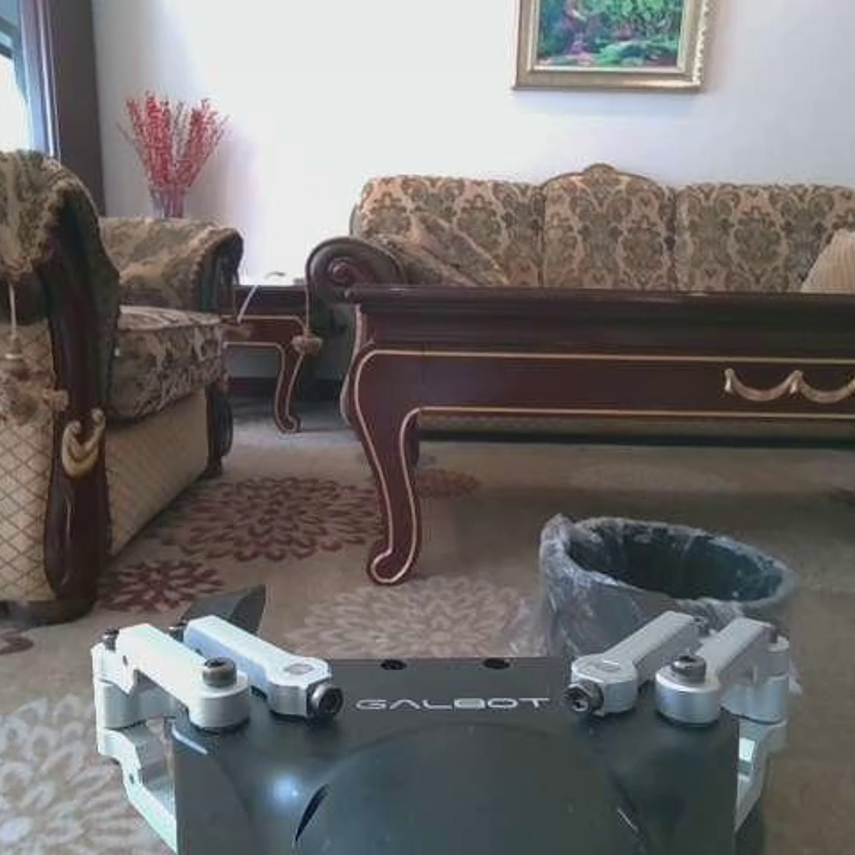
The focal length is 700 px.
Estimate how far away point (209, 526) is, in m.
1.49
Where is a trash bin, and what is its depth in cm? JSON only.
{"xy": [704, 570], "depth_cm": 72.8}
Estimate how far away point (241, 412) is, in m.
2.77
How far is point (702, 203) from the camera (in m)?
2.76
